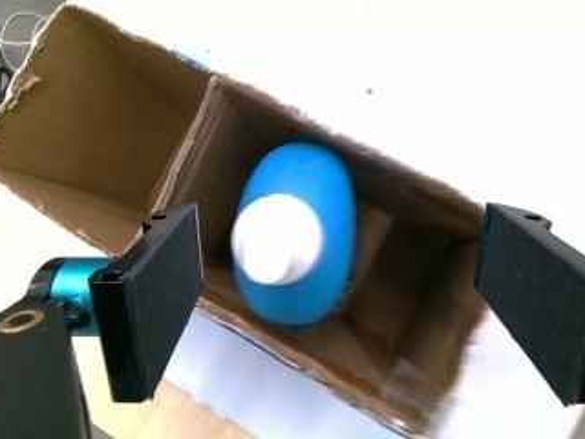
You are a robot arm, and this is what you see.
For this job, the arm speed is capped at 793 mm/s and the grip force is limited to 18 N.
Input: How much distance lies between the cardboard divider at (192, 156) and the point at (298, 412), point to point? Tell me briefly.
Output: Straight line: 9.3 inches.
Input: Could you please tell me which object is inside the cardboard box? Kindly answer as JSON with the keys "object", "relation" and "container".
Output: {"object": "blue bottle with a white cap", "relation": "in", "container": "cardboard box"}
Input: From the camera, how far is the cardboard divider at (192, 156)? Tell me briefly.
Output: 7.5 inches from the camera.
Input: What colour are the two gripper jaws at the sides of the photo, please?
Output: Black
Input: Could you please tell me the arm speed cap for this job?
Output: 793 mm/s
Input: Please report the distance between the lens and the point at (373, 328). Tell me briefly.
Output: 12.3 inches or so.
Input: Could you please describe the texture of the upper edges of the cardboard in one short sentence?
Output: The upper edges look rough and ragged.
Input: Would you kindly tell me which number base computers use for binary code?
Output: Base 2
